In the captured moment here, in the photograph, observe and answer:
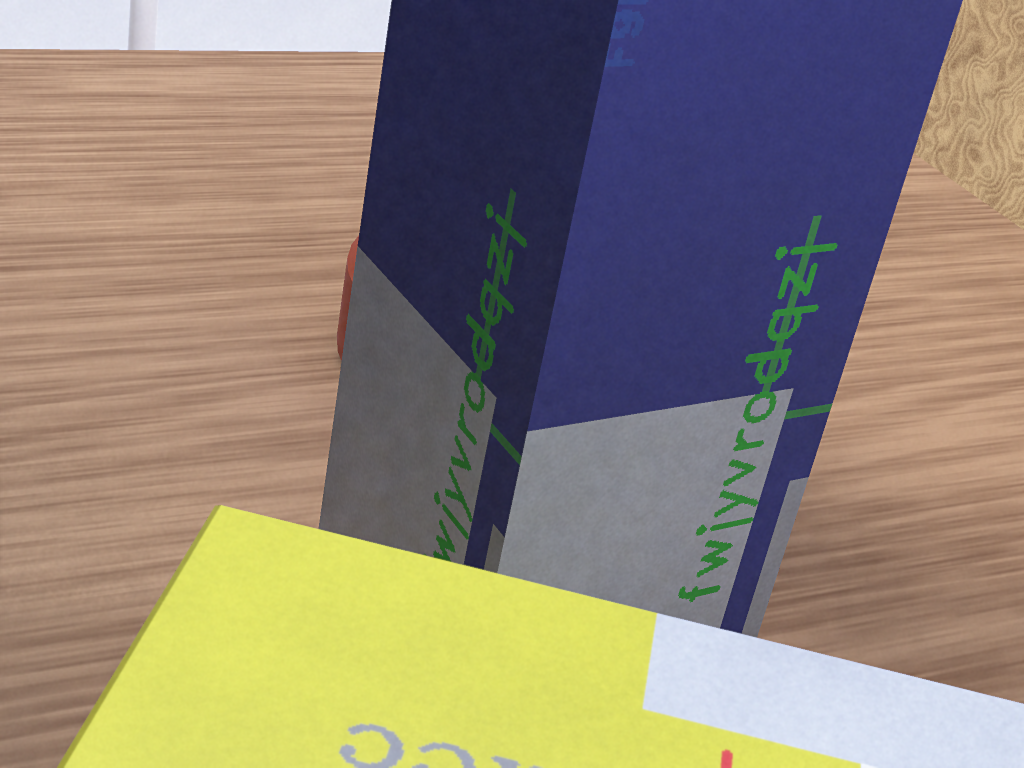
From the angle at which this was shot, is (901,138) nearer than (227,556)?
No

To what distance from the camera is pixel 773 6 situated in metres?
0.242

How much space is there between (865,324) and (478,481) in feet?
1.065

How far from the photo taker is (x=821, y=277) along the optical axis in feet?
0.918

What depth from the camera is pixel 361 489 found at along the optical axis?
32.3cm

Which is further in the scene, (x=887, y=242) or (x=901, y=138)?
(x=887, y=242)

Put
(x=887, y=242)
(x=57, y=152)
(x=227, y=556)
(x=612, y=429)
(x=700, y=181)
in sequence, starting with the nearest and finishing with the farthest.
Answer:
1. (x=227, y=556)
2. (x=700, y=181)
3. (x=612, y=429)
4. (x=57, y=152)
5. (x=887, y=242)

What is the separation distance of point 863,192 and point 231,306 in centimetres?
27.7

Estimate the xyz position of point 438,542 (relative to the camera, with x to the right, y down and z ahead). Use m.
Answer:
(-0.014, 0.029, 0.297)

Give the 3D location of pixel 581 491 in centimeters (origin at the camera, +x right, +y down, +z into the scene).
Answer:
(1.2, 1.9, 27.8)

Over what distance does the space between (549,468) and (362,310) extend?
0.061 meters

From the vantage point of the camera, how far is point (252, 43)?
10.472 feet

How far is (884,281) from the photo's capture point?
1.998ft

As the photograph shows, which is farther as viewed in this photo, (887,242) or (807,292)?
(887,242)

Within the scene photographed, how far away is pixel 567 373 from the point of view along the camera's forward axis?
0.857ft

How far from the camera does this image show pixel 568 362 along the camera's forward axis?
0.853 feet

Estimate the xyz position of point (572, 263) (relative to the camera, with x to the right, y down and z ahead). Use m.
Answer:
(0.009, -0.019, 0.249)

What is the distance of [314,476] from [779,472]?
169 mm

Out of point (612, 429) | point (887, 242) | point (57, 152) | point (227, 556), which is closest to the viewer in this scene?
point (227, 556)

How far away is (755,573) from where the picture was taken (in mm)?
317

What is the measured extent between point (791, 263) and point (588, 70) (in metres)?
0.059

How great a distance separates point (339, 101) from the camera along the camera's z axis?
66.9cm

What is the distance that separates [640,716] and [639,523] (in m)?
0.152
